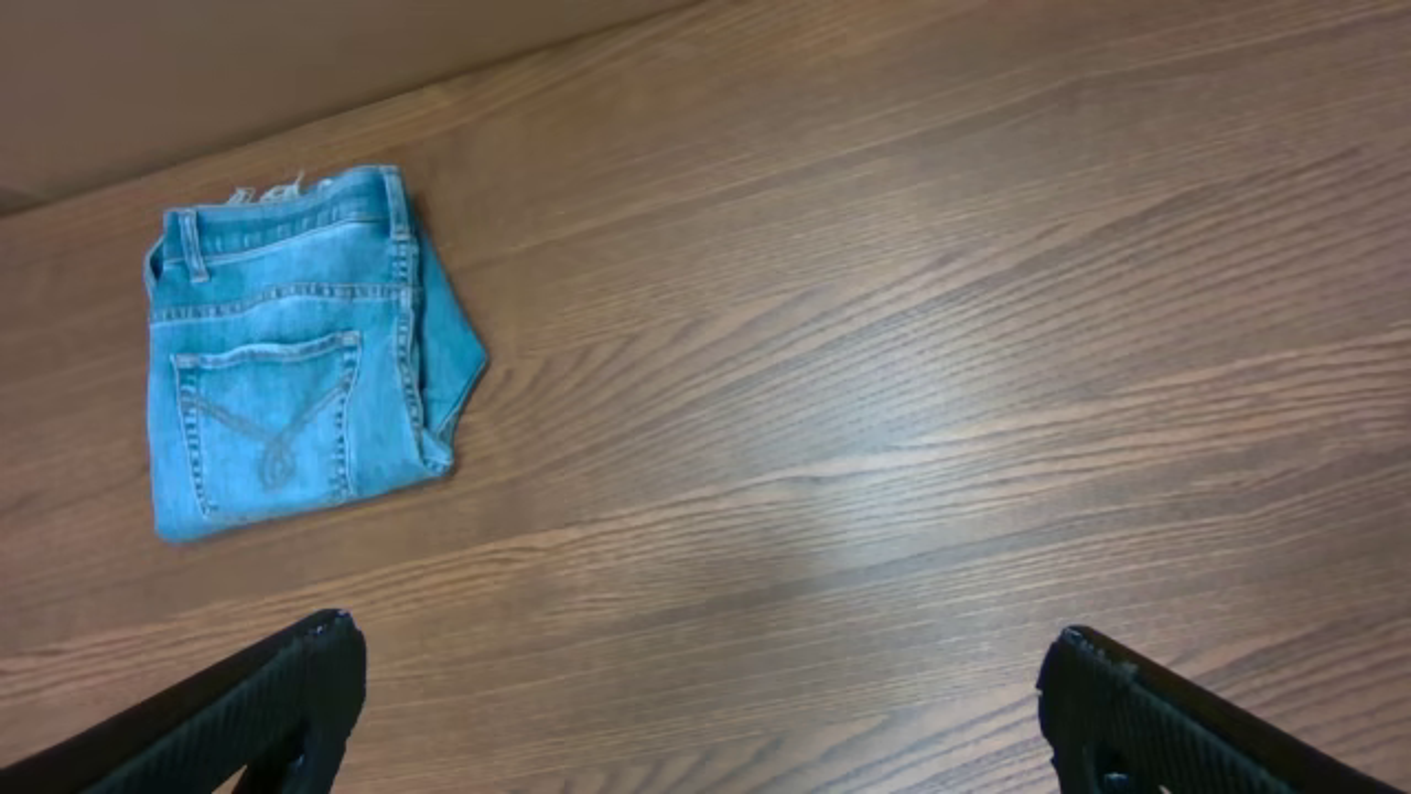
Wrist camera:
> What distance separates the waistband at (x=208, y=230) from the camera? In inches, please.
About 20.1 in from the camera.
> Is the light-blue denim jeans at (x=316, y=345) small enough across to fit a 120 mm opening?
nope
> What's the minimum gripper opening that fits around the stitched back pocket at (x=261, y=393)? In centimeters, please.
Probably around 11.6 cm.
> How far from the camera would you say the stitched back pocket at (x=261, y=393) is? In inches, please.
About 19.5 in.
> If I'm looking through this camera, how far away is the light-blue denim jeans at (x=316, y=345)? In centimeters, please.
49.3 cm.
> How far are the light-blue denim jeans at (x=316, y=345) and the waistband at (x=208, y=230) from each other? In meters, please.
approx 0.123 m
